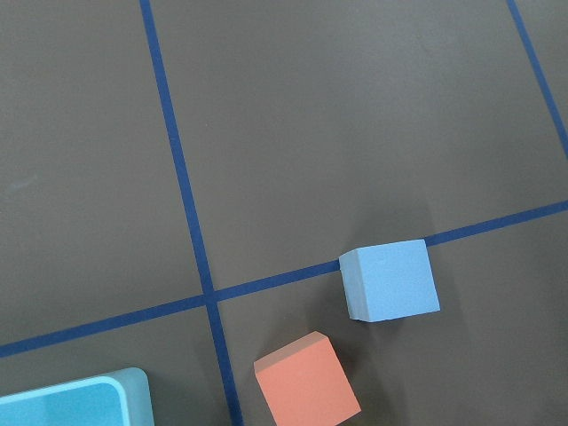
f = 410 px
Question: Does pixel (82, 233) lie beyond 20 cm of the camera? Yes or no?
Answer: yes

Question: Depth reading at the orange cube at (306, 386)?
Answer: approximately 31.2 cm

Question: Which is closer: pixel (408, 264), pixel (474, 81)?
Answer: pixel (408, 264)

